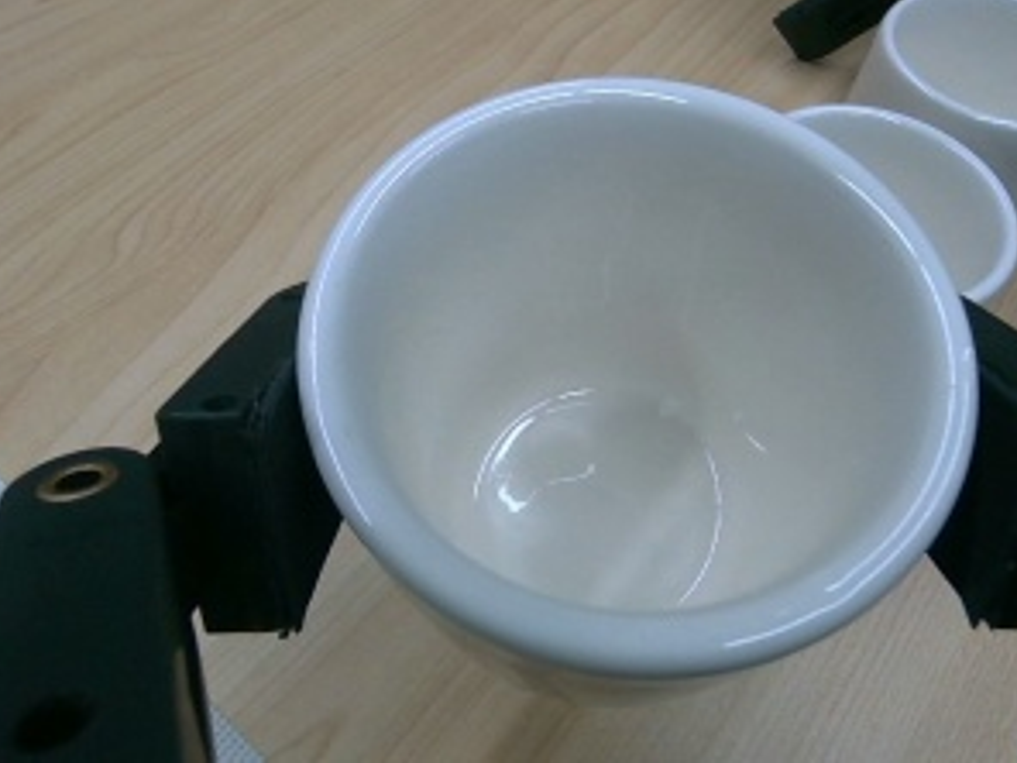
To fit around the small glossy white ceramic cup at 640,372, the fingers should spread 2.7 inches.
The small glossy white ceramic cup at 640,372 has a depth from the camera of 4.8 inches.
